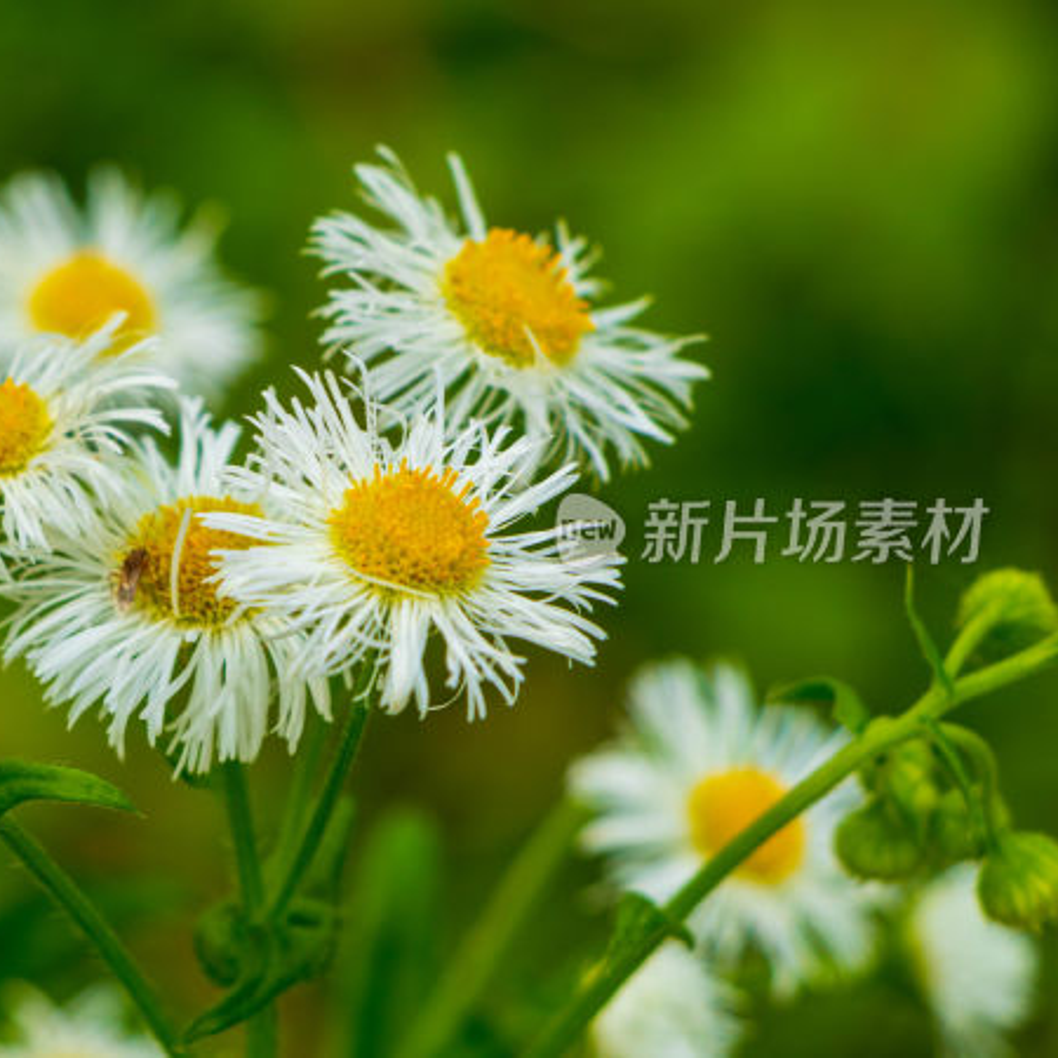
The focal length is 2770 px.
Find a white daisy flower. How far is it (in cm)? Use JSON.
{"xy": [407, 548], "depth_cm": 14.1}
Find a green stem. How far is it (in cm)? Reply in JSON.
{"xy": [320, 809], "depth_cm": 14.1}
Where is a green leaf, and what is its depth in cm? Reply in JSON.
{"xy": [36, 788], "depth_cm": 13.6}
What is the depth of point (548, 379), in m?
0.16
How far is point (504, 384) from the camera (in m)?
0.15
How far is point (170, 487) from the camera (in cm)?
15.0
